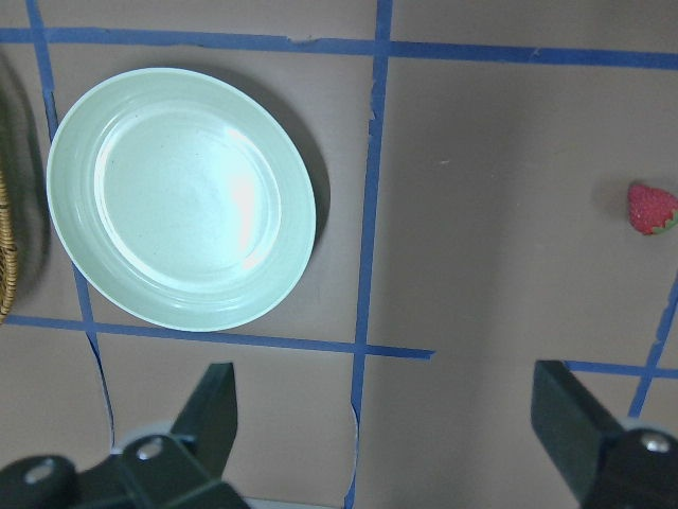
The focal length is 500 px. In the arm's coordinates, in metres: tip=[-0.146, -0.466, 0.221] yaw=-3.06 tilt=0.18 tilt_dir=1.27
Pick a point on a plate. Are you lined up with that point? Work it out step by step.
Plate: at (182, 206)
Where the gripper would land: (388, 194)
Offset right in the image ≈ -0.157 m
Offset up in the image ≈ -0.007 m
Image right, in the arm's axes = (cos(yaw), sin(yaw)) = (cos(-3.06), sin(-3.06)) = (-0.997, -0.082)
Image up, in the arm's axes = (-sin(yaw), cos(yaw)) = (0.082, -0.997)
Move = offset right * image right + offset up * image up = -0.157 * (-0.997, -0.082) + (-0.007) * (0.082, -0.997) = (0.156, 0.020) m
New position = tip + move = (-0.146, -0.466) + (0.156, 0.020) = (0.010, -0.446) m
Length of the move = sqrt(0.156^2 + 0.020^2) = 0.157 m
Lined up (within 0.02 m)? 0.157 >= 0.02, so no
